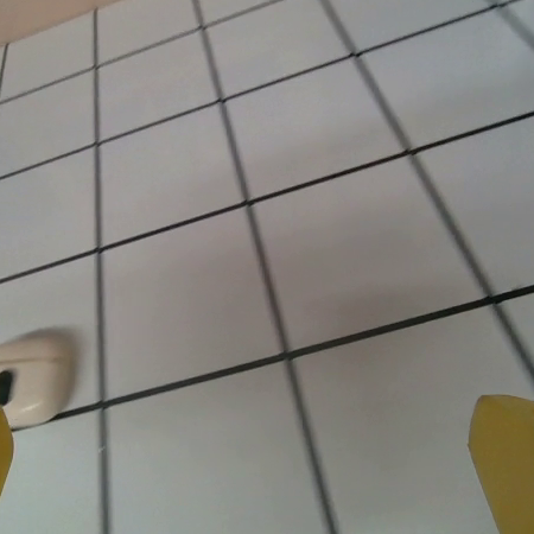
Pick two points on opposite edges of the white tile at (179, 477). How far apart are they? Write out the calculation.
Physical span ≈ 9.3 cm
Opposite edges: (110, 494), (303, 448)
Span in pixels = √((303 - 110)² + (494 - 448)²) = 198 px
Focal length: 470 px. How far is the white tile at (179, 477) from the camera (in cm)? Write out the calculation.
Depth = focal length × physical span / span in pixels = 470 × 9.3 / 198 = 22.1 cm
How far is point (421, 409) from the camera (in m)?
0.203
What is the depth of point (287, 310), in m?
0.244
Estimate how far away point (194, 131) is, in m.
0.335
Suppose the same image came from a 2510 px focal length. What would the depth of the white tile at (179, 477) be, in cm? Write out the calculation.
Depth = focal length × physical span / span in pixels = 2510 × 9.3 / 198 = 117.9 cm
